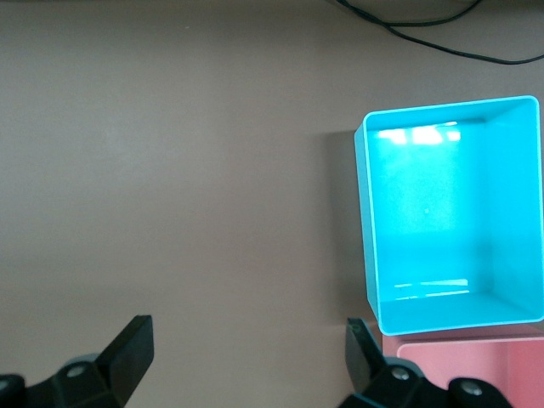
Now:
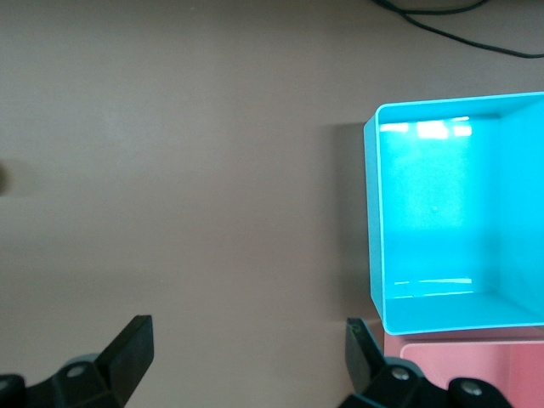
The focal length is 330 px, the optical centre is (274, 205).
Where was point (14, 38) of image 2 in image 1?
[19, 61]
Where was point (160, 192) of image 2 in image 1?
[159, 203]
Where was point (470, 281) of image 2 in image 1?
[466, 282]
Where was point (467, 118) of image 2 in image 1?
[454, 123]
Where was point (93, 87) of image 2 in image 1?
[94, 105]
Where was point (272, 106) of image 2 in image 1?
[265, 117]
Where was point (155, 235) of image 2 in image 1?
[156, 245]
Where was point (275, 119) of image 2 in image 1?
[269, 130]
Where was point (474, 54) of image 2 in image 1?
[458, 62]
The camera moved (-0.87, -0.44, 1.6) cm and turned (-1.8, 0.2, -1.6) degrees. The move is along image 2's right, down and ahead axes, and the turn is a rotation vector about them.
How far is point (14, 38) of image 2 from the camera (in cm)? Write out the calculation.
In image 1: (19, 61)
Lens distortion: small
With the camera's turn undone = (19, 61) rotated by (1.8, -0.2, 1.6) degrees = (18, 41)
Shift in x = 18 - 14 = 4 px, too small to triangulate
Estimated depth ≈ 52.7 cm
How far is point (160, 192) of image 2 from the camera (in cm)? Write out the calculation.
In image 1: (159, 203)
Lens distortion: small
With the camera's turn undone = (159, 203) rotated by (1.8, -0.2, 1.6) degrees = (158, 189)
Shift in y = 189 - 192 = -3 px, too small to triangulate
Estimated depth ≈ 54.8 cm
